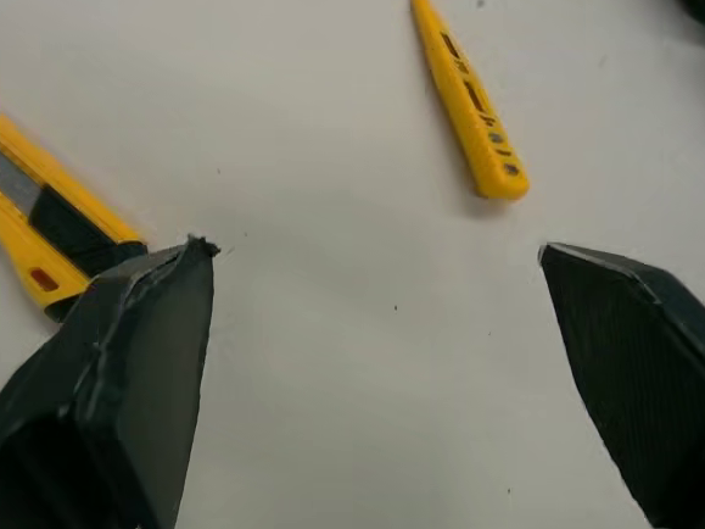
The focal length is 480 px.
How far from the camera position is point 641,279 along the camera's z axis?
7.0cm

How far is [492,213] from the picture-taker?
0.571 ft

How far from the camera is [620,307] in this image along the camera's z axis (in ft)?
0.239

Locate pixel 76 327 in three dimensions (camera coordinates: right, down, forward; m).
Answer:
(-0.036, 0.008, 0.061)

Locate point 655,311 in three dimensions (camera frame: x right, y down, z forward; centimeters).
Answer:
(4.2, 0.6, 6.5)

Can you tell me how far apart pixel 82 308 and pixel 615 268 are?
0.079 m

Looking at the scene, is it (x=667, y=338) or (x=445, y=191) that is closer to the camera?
(x=667, y=338)

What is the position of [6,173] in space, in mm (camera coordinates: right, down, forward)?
(-107, -28, 146)

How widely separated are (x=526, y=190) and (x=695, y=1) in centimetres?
17.6

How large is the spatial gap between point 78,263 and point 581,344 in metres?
0.128

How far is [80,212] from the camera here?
0.464 feet

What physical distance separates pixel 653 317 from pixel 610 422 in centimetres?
2.1

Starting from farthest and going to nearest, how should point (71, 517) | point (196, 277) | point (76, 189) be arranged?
point (76, 189) > point (196, 277) > point (71, 517)

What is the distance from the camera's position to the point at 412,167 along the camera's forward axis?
18.3 centimetres

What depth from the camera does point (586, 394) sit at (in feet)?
0.273

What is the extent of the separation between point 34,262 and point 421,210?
123 mm

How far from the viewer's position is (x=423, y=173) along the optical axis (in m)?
0.182

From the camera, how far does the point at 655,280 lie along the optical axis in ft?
0.229

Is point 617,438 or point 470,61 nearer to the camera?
point 617,438

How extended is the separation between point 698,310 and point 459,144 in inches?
5.31

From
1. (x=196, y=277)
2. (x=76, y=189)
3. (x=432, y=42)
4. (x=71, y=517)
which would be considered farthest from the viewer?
(x=432, y=42)

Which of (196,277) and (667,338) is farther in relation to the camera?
(196,277)

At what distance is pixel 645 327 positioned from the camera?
67mm
